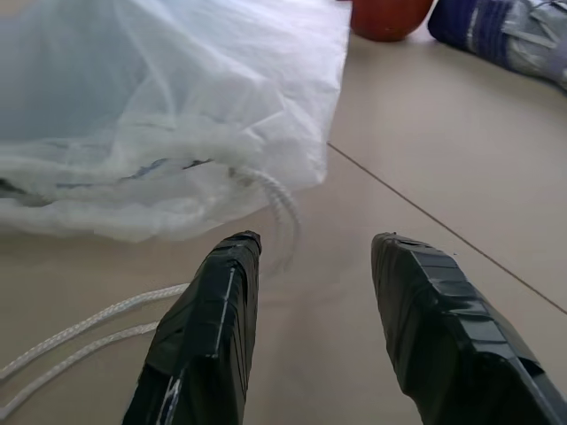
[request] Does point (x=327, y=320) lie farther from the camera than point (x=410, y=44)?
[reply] nope
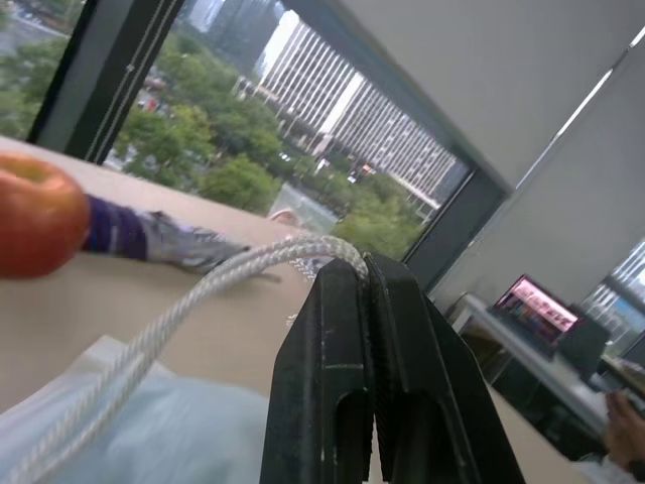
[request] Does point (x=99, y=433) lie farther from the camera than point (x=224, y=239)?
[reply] nope
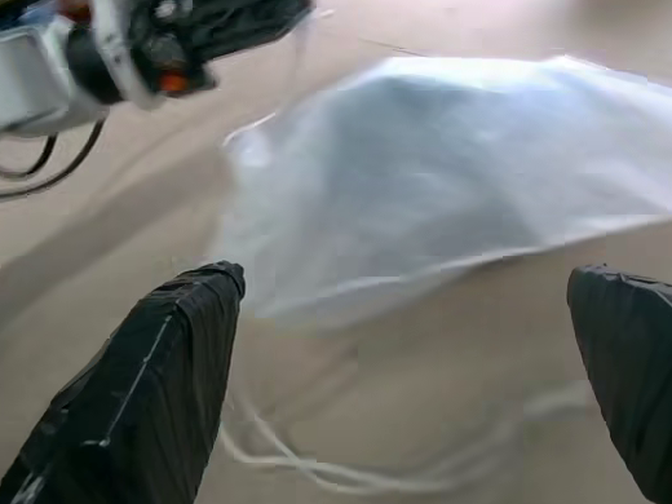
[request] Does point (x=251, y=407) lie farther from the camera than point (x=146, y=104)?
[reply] nope
